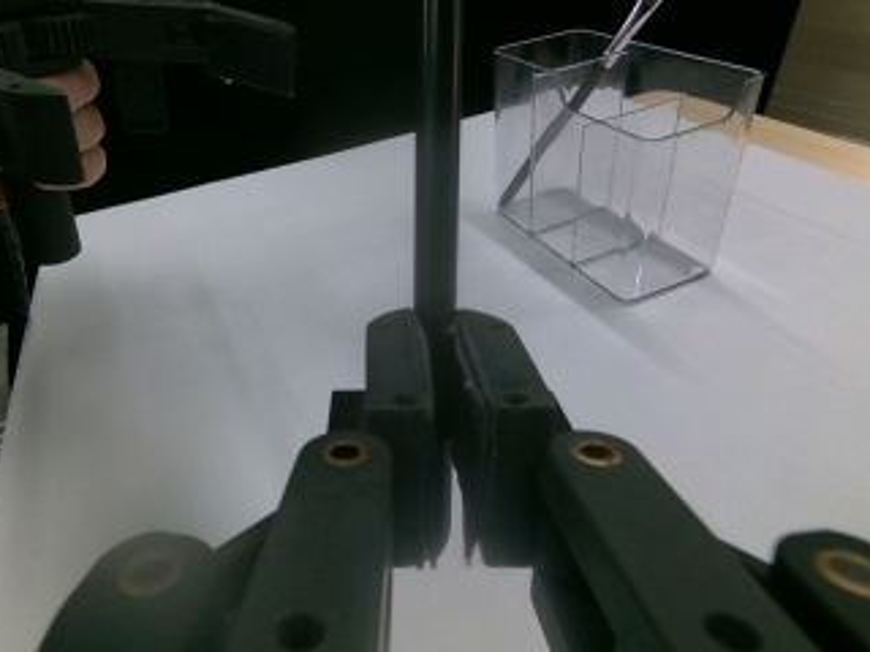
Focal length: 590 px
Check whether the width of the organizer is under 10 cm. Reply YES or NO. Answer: NO
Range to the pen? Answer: 8.2 cm
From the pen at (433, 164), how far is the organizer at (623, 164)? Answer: 20.7 cm
